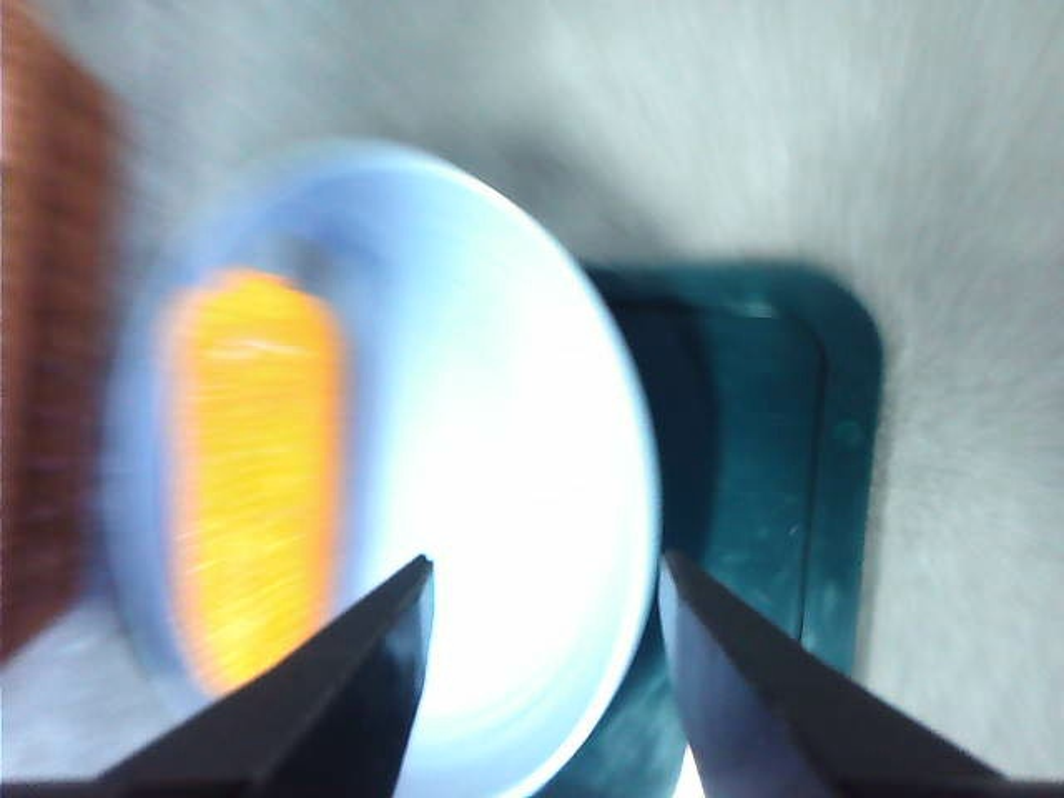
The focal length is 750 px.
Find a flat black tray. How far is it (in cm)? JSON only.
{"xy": [782, 451], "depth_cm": 18.8}
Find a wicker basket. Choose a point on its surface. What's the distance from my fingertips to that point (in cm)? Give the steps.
Where the fingertips would meet: at (551, 576), depth ≈ 12.3 cm
Wicker basket: at (50, 333), depth ≈ 29.5 cm
Forward = object depth - fingertip depth = 29.5 - 12.3 = 17.2 cm
Right of the fingertips ≈ -19.5 cm
Down from the fingertips ≈ -5.5 cm
Straight-line distance = √(forward² + right² + down²) = √(17.2² + (-19.5)² + (-5.5)²) = 26.6 cm
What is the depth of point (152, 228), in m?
0.317
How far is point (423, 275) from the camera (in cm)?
23.8
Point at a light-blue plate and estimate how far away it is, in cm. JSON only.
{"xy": [501, 501], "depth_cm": 22.4}
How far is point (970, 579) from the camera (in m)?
0.171
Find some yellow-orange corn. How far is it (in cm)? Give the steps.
Location: (251, 467)
Edges: (172, 480), (340, 484)
Apparent span = √((340 - 172)² + (484 - 480)²) = 168 px
Physical span ≈ 4.9 cm
Depth = focal length × physical span / apparent span = 750 × 4.9 / 168 = 21.9 cm
